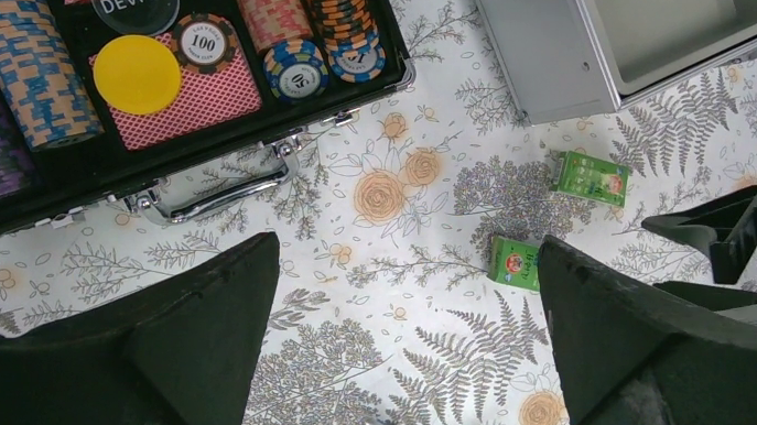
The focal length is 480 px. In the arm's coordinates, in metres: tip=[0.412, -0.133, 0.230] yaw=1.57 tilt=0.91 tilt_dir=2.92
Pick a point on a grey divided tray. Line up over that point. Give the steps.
Grey divided tray: at (565, 35)
Going straight down, the gripper lands at: (332, 210)
Error right in the image ≈ 0.131 m
Error up in the image ≈ 0.111 m
Image right, in the arm's axes = (cos(yaw), sin(yaw)) = (cos(1.57), sin(1.57)) = (0.001, 1.000)
Image up, in the arm's axes = (-sin(yaw), cos(yaw)) = (-1.000, 0.001)
Move = error right * image right + error up * image up = 0.131 * (0.001, 1.000) + 0.111 * (-1.000, 0.001) = (-0.111, 0.131) m
New position = tip + move = (0.412, -0.133) + (-0.111, 0.131) = (0.301, -0.002) m
Length of the move = sqrt((-0.111)^2 + 0.131^2) = 0.172 m
Already lined up (within 0.02 m)? 0.172 >= 0.02, so no
